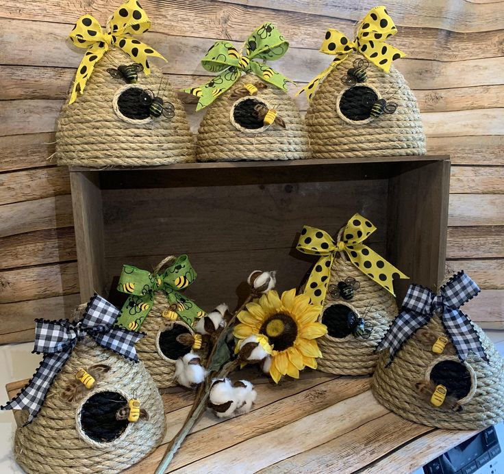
### Is the yellow polka dot bow at pixel x=353, y=252 in front of the black and white gingham bow at pixel x=447, y=311, as seen from the camera?
[a] Yes [b] No
b

### How far away does the woven rope beehive basket at pixel x=125, y=134 sit from the point where this was shot?
[a] 5.7 inches [b] 10.1 inches [c] 31.0 inches [d] 17.7 inches
c

### I want the one farther from the camera, the wooden crate at pixel x=257, y=219 or the green bee print bow at pixel x=241, y=63.
[a] the wooden crate [b] the green bee print bow
a

### what's the real distance the black and white gingham bow at pixel x=447, y=311 to the woven rope beehive basket at pixel x=125, y=134
[a] 15.8 inches [b] 10.6 inches
a

### For this image, determine the depth of the point at x=402, y=111.
[a] 33.6 inches [b] 59.9 inches
a

### The point at x=96, y=108 and the point at x=335, y=203: which one is nearer to the camera?
[a] the point at x=335, y=203 [b] the point at x=96, y=108
b

### I want to know how far the point at x=289, y=70 is from the camera.
[a] 409.3 inches [b] 86.2 inches [c] 39.6 inches [d] 187.9 inches
c

